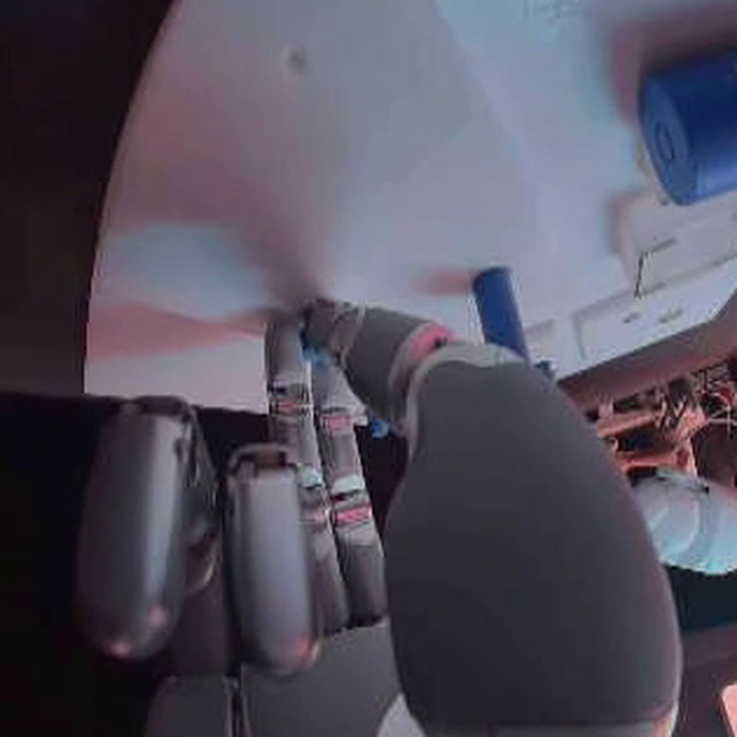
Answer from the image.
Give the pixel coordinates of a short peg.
(504, 310)
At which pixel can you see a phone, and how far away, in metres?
I can't answer that: there isn't a phone in the photo.
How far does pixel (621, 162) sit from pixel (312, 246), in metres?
approximately 0.111 m
